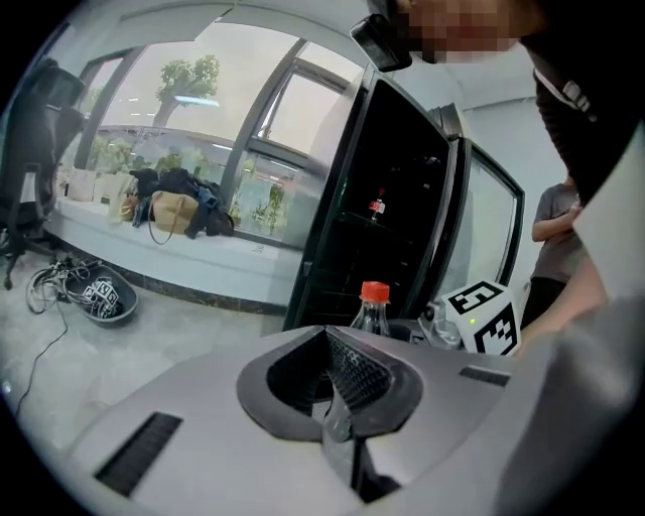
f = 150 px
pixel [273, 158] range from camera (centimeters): 92.9
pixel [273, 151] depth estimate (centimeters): 89.0
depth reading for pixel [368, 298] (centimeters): 16.6
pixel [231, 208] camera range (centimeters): 92.1
